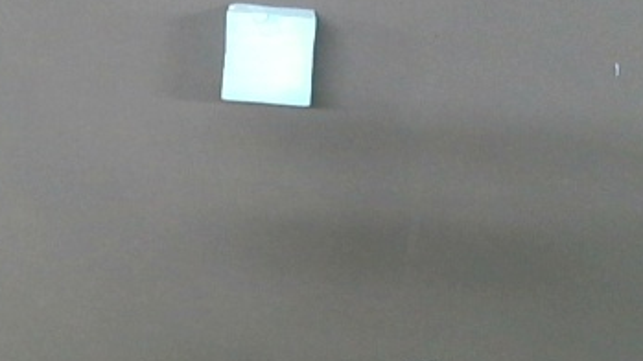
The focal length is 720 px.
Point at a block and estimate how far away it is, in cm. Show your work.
Location: (268, 37)
Edge pixels: (265, 104), (272, 8)
Size in the image = sqrt((272 - 265)^2 + (104 - 8)^2) = 96 px
True size ≈ 6.2 cm
Depth = focal length * true size / size in the image = 720 * 6.2 / 96 = 46.5 cm
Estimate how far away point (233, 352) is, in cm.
59.8
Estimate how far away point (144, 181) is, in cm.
56.0
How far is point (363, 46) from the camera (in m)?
0.523
